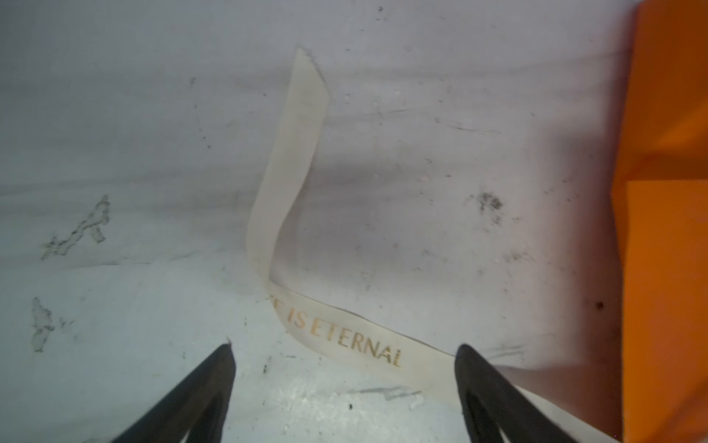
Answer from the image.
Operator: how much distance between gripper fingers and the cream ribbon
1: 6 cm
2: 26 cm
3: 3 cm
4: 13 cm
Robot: 1
